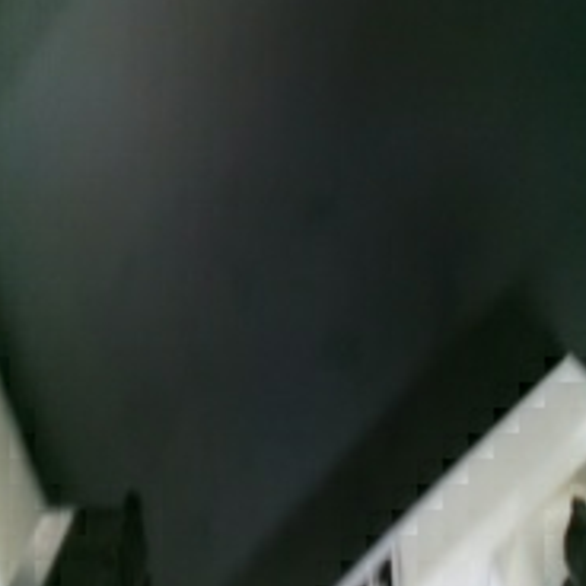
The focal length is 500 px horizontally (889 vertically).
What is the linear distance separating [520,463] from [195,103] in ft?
0.43

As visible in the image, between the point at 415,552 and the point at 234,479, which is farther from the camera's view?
the point at 234,479

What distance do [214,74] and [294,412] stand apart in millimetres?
75

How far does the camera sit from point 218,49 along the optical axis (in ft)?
0.59

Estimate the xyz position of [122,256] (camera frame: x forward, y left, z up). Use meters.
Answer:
(0.191, 0.063, 0.008)

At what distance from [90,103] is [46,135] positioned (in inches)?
0.73

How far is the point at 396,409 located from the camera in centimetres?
18.2

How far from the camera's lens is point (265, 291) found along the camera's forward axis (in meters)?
0.18

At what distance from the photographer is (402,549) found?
17.3 cm

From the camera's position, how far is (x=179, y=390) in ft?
0.63

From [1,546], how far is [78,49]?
0.10m

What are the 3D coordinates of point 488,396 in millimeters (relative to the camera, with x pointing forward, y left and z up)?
(177, -70, -21)

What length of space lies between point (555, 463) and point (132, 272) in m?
0.15

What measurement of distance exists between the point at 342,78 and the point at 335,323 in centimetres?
4.9

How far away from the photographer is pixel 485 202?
172 mm

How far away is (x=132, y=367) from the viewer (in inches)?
7.62

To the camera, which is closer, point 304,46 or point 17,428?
point 304,46

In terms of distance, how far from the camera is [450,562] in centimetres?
15.5

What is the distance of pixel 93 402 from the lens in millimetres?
196

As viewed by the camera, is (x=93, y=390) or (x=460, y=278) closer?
(x=460, y=278)

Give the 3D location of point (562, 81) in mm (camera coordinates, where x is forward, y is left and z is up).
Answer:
(166, -91, 40)
